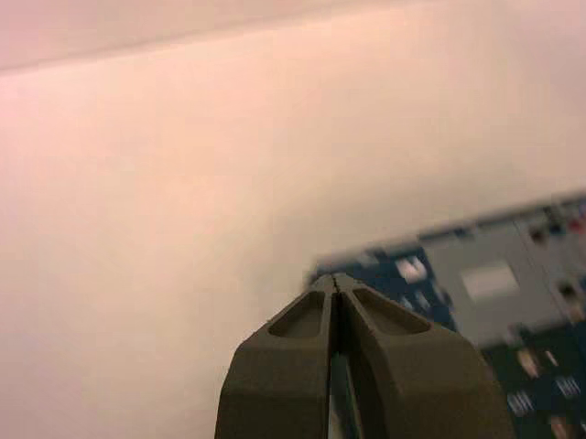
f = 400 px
- the surface at (460, 23) or the surface at (184, 288) nearer to camera
- The surface at (184, 288)
- Depth reading at the surface at (347, 93) (millimetres)?
- 536 millimeters
- Would you say the surface at (236, 337) sits under 570 millimeters away from the camera?
- Yes
- What's the as-the-crow-flies distance from the surface at (460, 23) to the surface at (347, 93) (millimetres)?
- 237 millimeters
- Give an estimate of the distance between the surface at (112, 220) and the surface at (236, 337). [millimetres]
- 192 millimeters
- What is the direct line distance between the surface at (42, 22) and the surface at (108, 176) (millimetres)?
- 203 millimeters
